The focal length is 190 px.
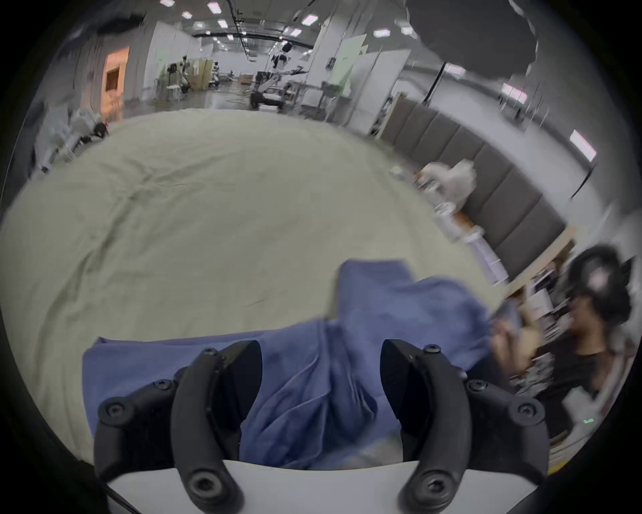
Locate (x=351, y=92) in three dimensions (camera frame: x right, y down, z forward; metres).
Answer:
(0.567, -3.099, 2.657)

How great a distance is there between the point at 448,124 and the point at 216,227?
1.038 m

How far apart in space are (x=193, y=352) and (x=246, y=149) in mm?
412

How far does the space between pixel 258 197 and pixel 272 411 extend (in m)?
0.265

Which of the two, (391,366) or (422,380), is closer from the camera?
(422,380)

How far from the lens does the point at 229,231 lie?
8.08 inches

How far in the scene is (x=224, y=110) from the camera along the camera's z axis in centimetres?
59.7

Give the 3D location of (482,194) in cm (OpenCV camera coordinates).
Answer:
(66.4, -25.7, 56.7)

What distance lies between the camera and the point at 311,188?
32.9cm

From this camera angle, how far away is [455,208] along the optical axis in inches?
24.04

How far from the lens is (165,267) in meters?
0.147

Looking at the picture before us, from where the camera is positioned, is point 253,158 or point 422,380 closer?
point 422,380

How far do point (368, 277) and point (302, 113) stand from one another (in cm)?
453.9

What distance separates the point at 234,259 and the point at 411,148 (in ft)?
3.498

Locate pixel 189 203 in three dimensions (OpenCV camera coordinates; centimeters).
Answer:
(-17.7, -7.2, 20.8)

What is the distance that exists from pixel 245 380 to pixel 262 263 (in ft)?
0.437

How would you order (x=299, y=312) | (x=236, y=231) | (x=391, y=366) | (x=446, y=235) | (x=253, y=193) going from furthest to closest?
1. (x=446, y=235)
2. (x=253, y=193)
3. (x=236, y=231)
4. (x=299, y=312)
5. (x=391, y=366)

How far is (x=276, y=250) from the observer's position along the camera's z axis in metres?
0.213

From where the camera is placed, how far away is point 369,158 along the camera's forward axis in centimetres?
61.0

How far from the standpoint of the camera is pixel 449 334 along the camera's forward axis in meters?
0.202

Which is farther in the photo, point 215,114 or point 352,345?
point 215,114

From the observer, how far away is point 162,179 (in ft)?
0.720

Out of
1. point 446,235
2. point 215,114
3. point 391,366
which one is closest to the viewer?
point 391,366
